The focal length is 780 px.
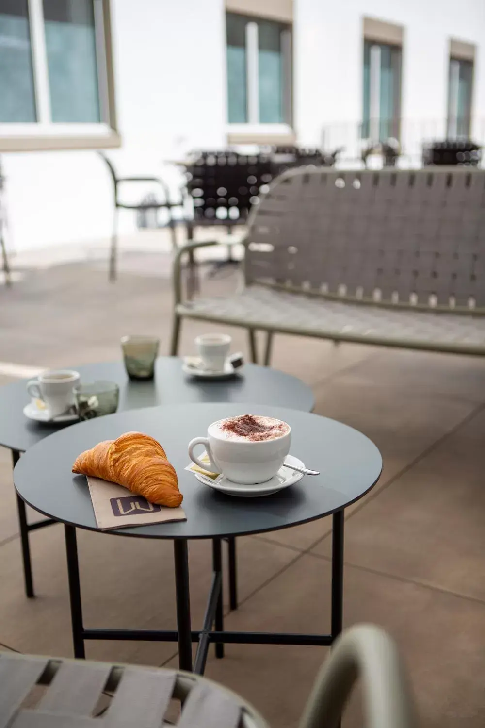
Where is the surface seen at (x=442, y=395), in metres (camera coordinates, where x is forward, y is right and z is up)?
(2.79, 0.71, -0.11)

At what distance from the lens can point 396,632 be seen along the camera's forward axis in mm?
1422

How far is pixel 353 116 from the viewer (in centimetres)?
1074

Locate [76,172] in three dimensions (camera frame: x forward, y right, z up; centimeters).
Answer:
(719, -152, 175)

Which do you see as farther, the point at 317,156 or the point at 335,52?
the point at 335,52

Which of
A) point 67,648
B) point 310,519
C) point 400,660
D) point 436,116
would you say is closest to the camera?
point 400,660

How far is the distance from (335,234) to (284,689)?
67.0 inches

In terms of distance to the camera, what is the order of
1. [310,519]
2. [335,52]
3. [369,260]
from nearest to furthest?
[310,519] → [369,260] → [335,52]

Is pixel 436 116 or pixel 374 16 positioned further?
pixel 436 116

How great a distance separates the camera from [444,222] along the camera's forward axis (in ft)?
8.04

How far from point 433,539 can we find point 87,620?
78cm

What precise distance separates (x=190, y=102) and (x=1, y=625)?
7276mm

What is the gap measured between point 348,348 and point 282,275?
81 centimetres

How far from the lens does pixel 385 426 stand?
97.3 inches

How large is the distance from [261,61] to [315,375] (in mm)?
7281

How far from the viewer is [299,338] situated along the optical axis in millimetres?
3670

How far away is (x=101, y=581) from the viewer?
162 centimetres

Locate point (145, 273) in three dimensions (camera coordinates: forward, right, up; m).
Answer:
(5.52, -0.68, 0.63)

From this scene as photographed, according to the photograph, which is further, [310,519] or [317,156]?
[317,156]

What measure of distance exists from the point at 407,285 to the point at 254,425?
1.60m

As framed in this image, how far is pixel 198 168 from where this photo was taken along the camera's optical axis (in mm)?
4801

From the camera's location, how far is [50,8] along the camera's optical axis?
686 cm

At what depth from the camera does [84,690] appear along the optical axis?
0.71 metres
